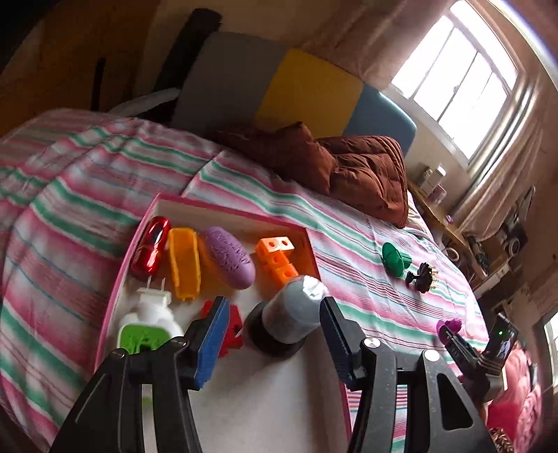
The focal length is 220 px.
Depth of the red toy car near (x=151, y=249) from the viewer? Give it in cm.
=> 16.7 centimeters
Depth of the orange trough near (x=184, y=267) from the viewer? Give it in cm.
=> 17.4 centimeters
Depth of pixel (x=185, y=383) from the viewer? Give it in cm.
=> 6.1 centimeters
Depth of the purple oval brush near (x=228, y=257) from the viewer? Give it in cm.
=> 19.2 centimeters
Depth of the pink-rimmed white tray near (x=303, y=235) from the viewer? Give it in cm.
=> 26.3 centimeters
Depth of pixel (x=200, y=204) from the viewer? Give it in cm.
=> 22.7 centimeters
